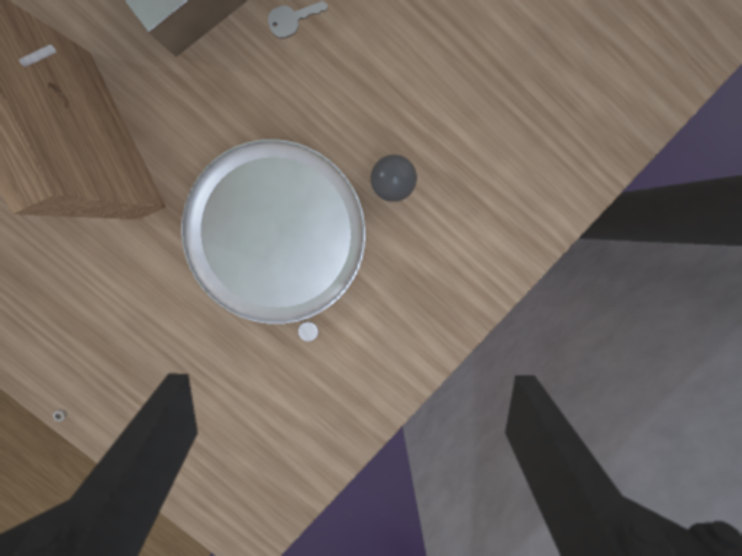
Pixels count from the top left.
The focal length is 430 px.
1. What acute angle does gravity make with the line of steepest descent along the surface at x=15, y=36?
0 deg
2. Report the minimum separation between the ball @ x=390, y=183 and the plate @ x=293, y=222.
15 mm
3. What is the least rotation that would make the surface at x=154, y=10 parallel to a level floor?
0 deg
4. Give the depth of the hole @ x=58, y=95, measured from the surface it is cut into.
4 mm
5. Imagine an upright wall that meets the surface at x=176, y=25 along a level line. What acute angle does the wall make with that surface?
0 deg
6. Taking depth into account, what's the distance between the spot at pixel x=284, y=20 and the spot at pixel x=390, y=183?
168 mm
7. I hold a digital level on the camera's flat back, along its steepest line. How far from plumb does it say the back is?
83 deg
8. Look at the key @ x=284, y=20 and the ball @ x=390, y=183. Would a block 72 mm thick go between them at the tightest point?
yes
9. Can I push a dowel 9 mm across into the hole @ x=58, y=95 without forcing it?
yes
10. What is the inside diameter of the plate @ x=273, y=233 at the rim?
158 mm
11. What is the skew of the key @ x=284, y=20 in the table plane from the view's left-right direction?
20 deg
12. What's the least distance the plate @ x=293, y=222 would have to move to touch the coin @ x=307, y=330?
9 mm
